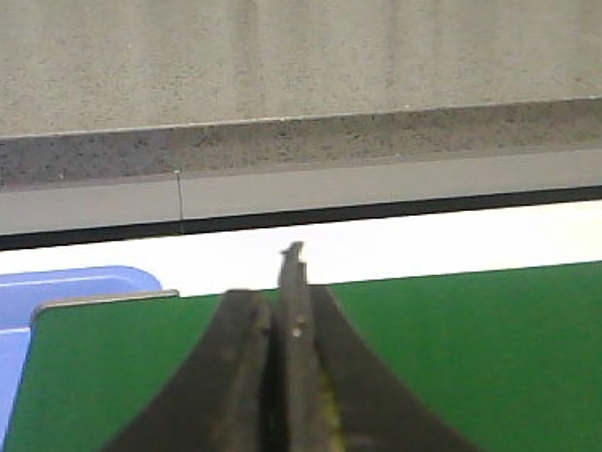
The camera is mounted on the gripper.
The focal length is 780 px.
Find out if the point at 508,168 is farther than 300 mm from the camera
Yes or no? yes
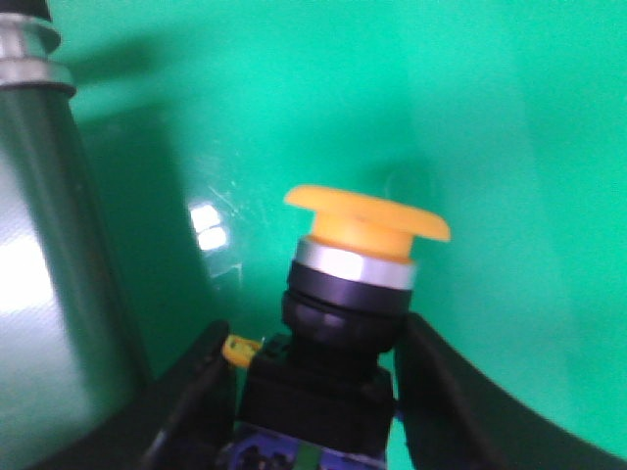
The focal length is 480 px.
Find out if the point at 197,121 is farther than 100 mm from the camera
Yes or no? yes
